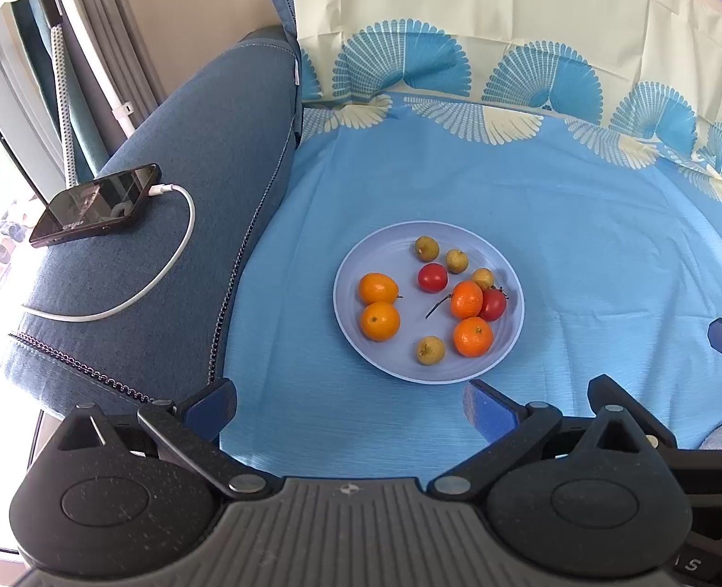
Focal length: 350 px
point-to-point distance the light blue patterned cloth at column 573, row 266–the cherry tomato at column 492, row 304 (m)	0.150
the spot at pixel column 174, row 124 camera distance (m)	0.332
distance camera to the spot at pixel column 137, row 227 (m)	0.245
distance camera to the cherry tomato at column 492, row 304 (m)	0.324
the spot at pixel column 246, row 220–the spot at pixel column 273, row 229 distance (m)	0.033
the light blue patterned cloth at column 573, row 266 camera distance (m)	0.373
